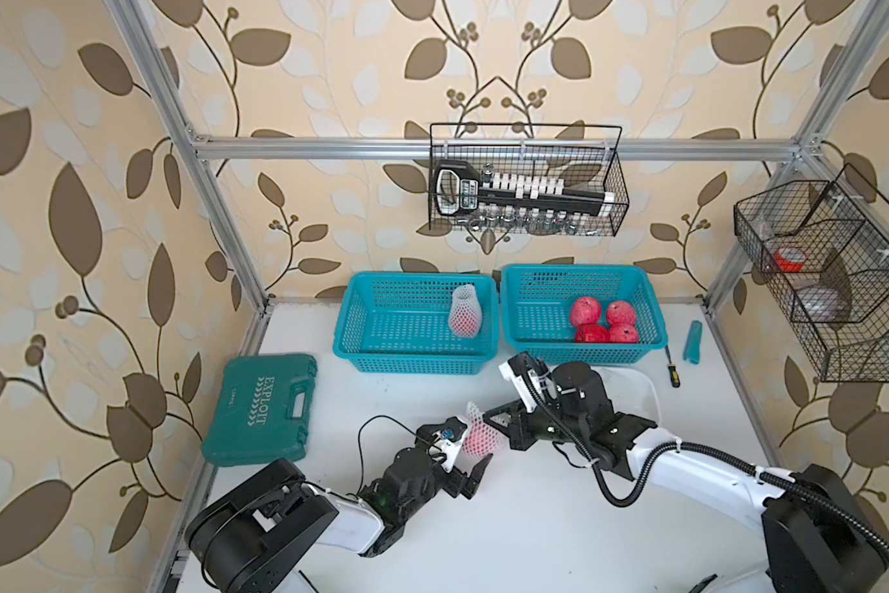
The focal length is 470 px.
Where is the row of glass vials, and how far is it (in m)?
(490, 219), 0.902 m
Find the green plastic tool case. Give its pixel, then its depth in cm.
(262, 414), 96.3 cm
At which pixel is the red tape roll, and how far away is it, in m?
(790, 259), 0.824 m
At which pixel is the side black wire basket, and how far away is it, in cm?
(868, 301), 74.8 cm
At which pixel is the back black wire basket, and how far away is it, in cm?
(503, 179), 82.6 cm
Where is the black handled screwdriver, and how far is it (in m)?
(675, 381), 1.059 m
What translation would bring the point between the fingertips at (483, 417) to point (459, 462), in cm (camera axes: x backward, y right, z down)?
4.7, -4.3, 6.9
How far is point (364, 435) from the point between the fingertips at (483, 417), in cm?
20.7
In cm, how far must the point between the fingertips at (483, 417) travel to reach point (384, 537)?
26.0
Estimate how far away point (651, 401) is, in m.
0.967
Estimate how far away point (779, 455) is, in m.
1.013
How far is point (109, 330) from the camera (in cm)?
75.8
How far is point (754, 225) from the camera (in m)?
0.815
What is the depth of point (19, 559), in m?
0.596
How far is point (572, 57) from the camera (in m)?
0.822
